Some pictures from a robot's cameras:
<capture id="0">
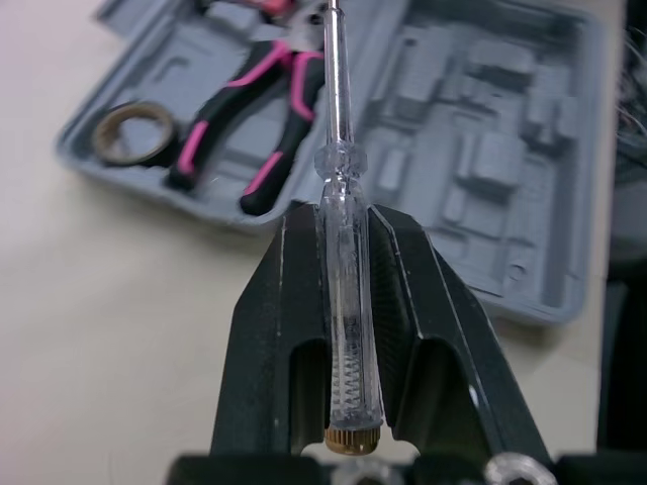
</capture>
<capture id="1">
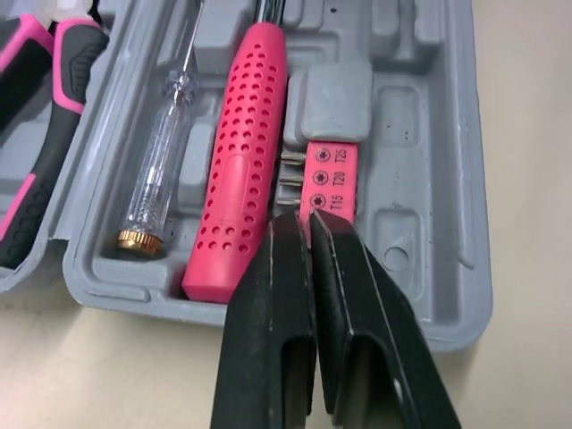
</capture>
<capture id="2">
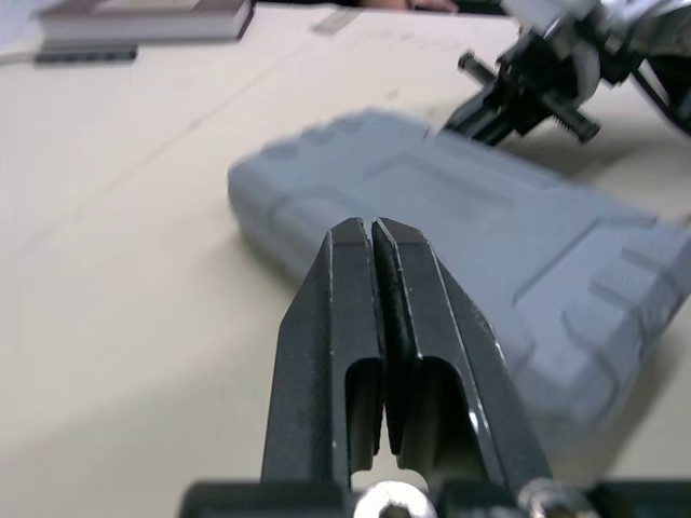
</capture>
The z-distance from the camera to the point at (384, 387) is 0.06 meters.
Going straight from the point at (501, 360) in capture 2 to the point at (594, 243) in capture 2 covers 0.14 meters.
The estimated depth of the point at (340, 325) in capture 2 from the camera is 0.06 meters.
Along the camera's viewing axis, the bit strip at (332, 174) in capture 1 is 0.10 meters out.
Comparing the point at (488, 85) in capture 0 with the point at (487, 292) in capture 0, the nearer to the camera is the point at (487, 292) in capture 0.
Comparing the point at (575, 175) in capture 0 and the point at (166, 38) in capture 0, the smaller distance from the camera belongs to the point at (575, 175) in capture 0.
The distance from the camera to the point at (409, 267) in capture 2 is 0.07 meters.
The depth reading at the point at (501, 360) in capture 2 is 0.06 meters.
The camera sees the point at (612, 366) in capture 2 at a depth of 0.14 meters.
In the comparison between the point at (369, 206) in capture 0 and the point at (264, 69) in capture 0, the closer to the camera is the point at (369, 206) in capture 0.
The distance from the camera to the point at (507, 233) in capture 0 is 0.19 meters.
